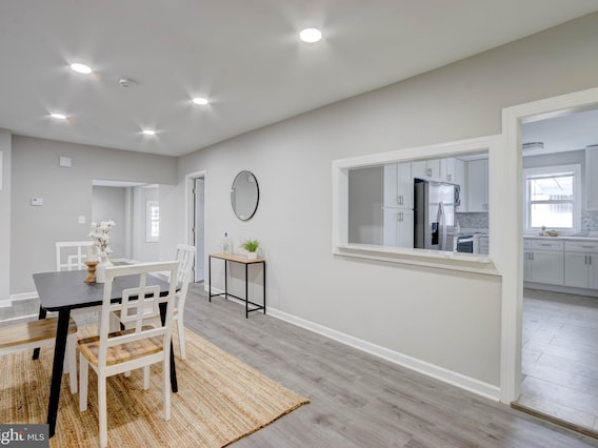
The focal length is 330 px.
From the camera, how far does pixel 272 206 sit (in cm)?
421

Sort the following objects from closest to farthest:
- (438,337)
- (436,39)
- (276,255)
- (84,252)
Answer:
(436,39) → (438,337) → (276,255) → (84,252)

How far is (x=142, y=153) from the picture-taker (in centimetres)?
613

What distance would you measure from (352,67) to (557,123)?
10.1 feet

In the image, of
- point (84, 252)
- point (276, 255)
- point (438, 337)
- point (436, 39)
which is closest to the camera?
point (436, 39)

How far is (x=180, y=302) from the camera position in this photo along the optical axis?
285 centimetres

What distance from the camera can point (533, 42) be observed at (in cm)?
203

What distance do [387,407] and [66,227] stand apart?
5.49 meters

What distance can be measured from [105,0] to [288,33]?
1.03 m

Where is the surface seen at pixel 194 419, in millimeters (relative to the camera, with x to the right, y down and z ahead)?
(-652, 1221, 2065)

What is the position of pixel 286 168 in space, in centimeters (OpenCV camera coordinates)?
(-14, -67, 396)

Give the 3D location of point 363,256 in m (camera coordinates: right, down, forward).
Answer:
(0.62, 0.31, 3.09)

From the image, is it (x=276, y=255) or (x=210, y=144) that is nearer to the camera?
(x=276, y=255)

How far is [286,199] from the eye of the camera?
399 cm

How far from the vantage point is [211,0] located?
1802mm

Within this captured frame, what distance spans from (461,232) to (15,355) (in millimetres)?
6649

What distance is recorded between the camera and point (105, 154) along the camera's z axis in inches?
226

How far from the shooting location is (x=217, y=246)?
532 centimetres

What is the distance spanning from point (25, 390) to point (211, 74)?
2.75 meters

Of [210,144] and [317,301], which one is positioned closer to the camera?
[317,301]

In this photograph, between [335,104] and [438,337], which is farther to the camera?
[335,104]

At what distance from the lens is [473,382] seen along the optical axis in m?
2.32

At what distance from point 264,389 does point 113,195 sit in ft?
29.3
